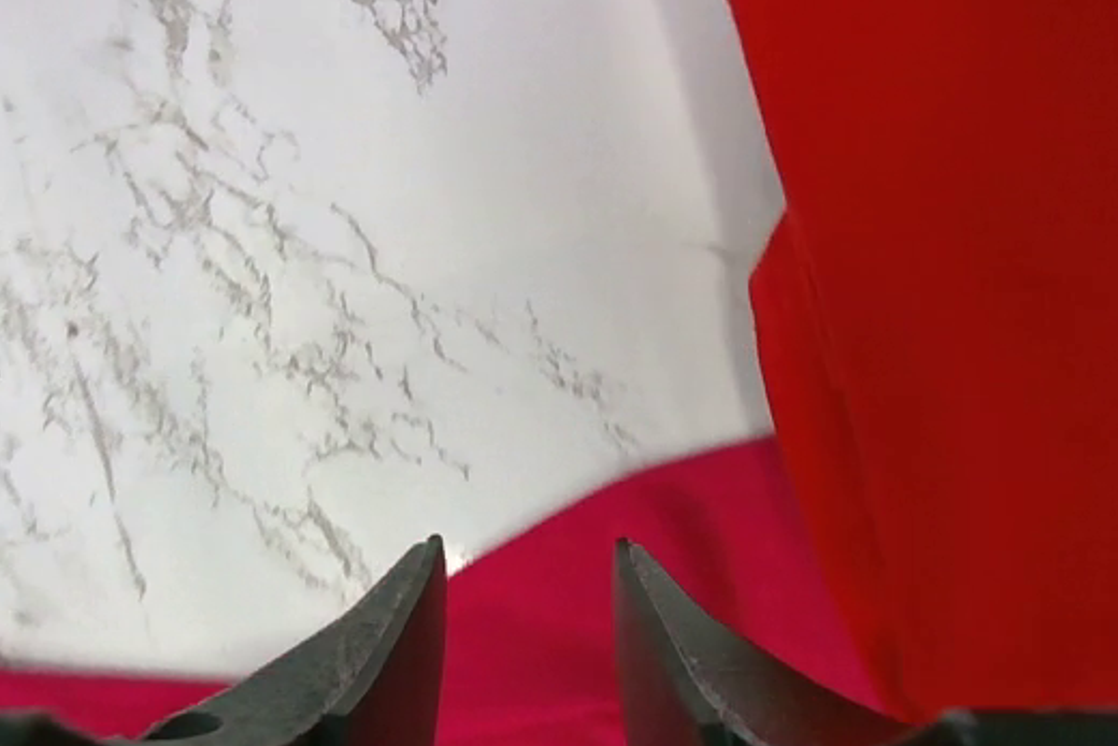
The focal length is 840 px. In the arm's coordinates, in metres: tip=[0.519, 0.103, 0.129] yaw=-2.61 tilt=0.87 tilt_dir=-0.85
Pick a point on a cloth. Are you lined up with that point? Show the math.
Cloth: at (994, 287)
Where the gripper would land if lowered straight down: (606, 511)
Gap right in the image ≈ 0.079 m
Gap up in the image ≈ 0.048 m
Image right, in the arm's axes = (cos(yaw), sin(yaw)) = (cos(-2.61), sin(-2.61)) = (-0.862, -0.507)
Image up, in the arm's axes = (-sin(yaw), cos(yaw)) = (0.507, -0.862)
Move = gap right × image right + gap up × image up = 0.079 × (-0.862, -0.507) + 0.048 × (0.507, -0.862) = (-0.044, -0.081) m
New position = tip + move = (0.519, 0.103) + (-0.044, -0.081) = (0.475, 0.022) m
Length of the move = √((-0.044)² + (-0.081)²) = 0.092 m
Lined up (within 0.02 m)? 0.092 ≥ 0.02, so no
